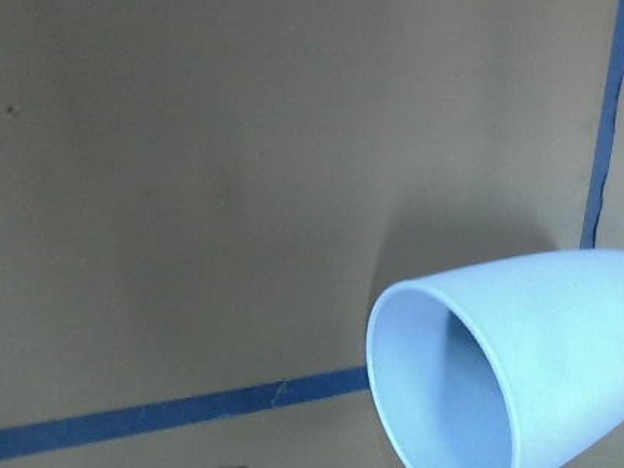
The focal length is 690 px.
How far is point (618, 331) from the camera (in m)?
0.234
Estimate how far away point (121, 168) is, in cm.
19.5
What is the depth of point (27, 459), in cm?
20.6
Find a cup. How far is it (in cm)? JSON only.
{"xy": [507, 362], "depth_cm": 20.2}
